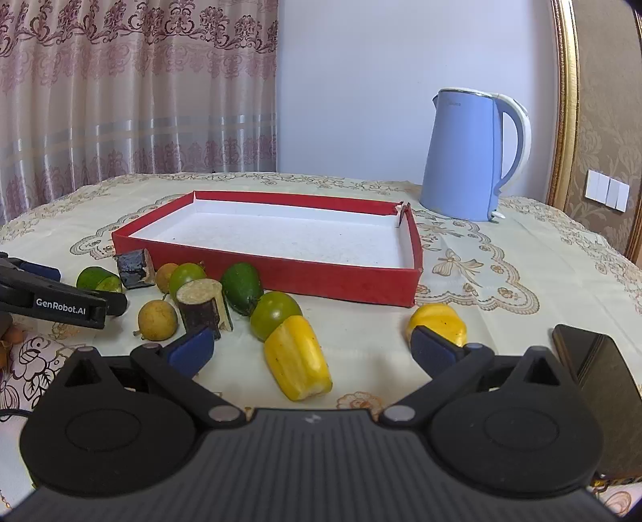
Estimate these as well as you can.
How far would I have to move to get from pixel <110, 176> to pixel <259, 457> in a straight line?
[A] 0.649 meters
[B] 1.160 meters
B
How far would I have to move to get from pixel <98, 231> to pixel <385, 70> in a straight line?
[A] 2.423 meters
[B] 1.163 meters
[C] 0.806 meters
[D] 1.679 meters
B
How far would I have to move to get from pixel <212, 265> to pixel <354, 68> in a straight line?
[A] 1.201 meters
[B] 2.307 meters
A
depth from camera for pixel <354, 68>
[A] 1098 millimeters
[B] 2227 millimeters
A
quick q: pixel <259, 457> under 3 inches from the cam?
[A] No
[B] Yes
B
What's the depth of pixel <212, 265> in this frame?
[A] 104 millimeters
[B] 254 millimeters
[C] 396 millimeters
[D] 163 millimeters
B
